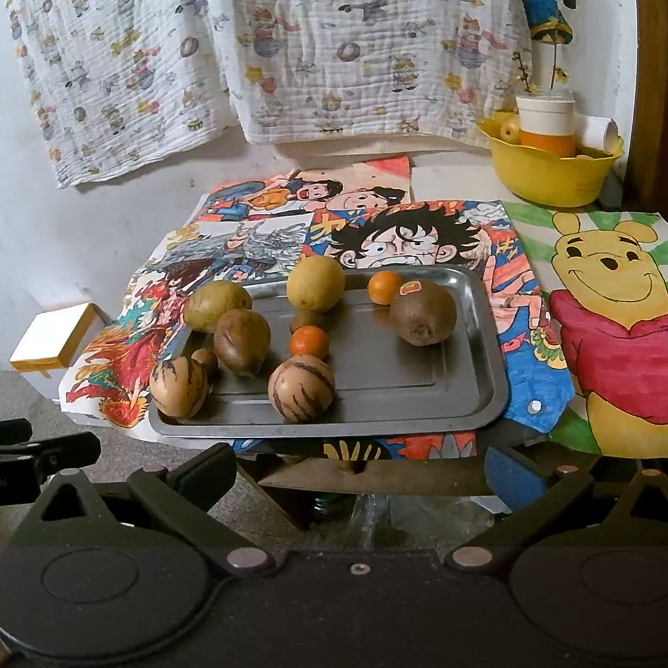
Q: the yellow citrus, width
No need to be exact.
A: Width-wise, the yellow citrus comes in at 0.06 meters.
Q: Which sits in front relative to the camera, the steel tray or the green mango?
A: Of the steel tray and the green mango, the lower depth value goes to the steel tray.
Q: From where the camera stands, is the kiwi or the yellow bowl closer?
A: Checking the kiwi against the yellow bowl, the one with less depth is the kiwi.
